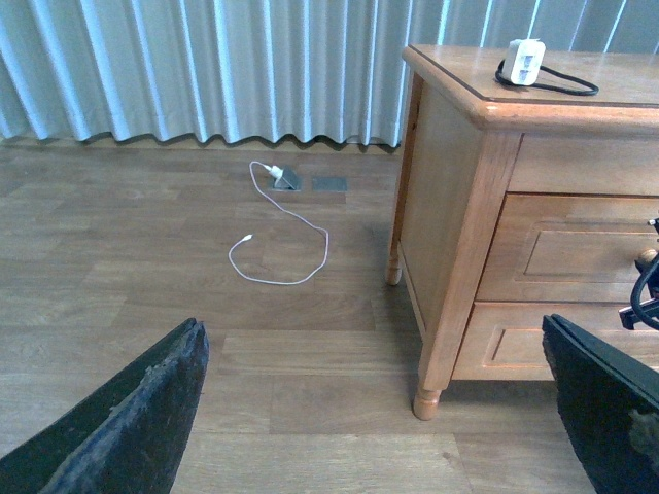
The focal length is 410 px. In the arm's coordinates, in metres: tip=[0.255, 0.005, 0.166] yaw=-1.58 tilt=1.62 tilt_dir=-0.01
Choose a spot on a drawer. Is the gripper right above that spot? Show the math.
Drawer: at (561, 247)
Where the gripper would land: below the picture
Gap right in the picture: about 0.260 m
Gap up in the picture: about 0.336 m
Picture right, in the arm's axes = (cos(yaw), sin(yaw)) = (cos(-1.58), sin(-1.58)) = (-0.009, -1.000)
Picture up, in the arm's axes = (-sin(yaw), cos(yaw)) = (1.000, -0.009)
Move = gap right * picture right + gap up * picture up = 0.260 * (-0.009, -1.000) + 0.336 * (1.000, -0.009) = (0.334, -0.263) m
Target = tip + move = (0.255, 0.005) + (0.334, -0.263) = (0.589, -0.258) m
Length of the move = sqrt(0.334^2 + (-0.263)^2) = 0.425 m
Lined up (within 0.02 m)? 0.425 >= 0.02, so no
